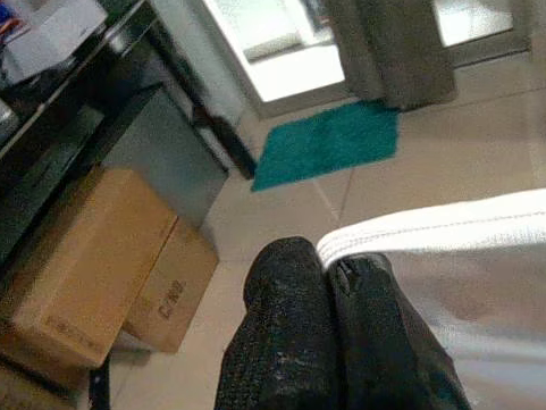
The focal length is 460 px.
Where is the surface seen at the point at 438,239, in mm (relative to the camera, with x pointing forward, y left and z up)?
(86, -31, -6)

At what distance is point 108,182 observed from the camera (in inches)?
44.87

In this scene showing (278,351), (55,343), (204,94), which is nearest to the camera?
(278,351)

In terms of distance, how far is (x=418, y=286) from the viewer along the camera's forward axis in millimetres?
96

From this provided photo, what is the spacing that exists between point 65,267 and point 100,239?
9.8 cm

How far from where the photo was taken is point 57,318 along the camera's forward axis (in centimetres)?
96.3

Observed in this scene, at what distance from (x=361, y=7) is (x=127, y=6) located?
23.21 inches

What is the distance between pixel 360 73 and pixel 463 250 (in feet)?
4.23

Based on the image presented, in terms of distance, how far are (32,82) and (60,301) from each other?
492mm

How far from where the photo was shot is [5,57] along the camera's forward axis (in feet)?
3.45

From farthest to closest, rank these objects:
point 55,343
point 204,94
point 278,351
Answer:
1. point 204,94
2. point 55,343
3. point 278,351

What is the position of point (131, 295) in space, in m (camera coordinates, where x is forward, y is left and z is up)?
(1.107, 0.340, -0.219)

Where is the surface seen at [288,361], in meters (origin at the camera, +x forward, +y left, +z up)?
(0.060, -0.002, -0.021)

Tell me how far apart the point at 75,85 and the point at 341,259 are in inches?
42.62

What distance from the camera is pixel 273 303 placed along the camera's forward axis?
7.0cm

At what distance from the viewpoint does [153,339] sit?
1166mm

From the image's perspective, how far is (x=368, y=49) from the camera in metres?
1.26

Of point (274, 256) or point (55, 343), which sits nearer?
point (274, 256)

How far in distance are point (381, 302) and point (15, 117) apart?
1.09 meters

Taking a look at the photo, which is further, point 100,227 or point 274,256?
point 100,227

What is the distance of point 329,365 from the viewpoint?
0.06 meters

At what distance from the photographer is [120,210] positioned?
1.11m

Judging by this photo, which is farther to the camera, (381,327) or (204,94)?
(204,94)
